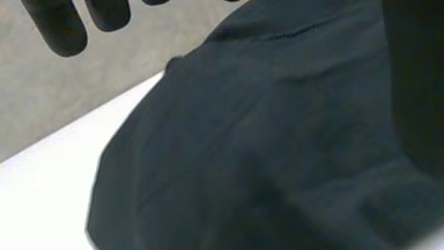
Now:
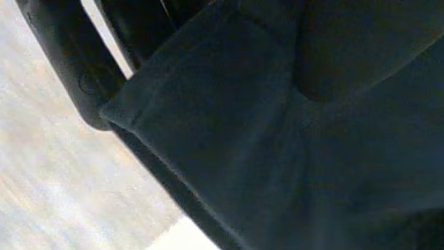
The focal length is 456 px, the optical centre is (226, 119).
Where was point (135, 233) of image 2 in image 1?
out of view
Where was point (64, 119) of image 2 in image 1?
out of view
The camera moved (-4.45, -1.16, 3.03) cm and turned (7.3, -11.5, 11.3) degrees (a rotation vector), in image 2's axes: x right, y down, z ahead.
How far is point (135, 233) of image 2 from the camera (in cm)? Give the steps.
Match in image 1: out of view, so can't triangulate
Depth by eye ≈ 70.2 cm
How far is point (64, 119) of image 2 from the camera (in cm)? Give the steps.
Match in image 1: out of view, so can't triangulate
Depth by eye ≈ 66.0 cm
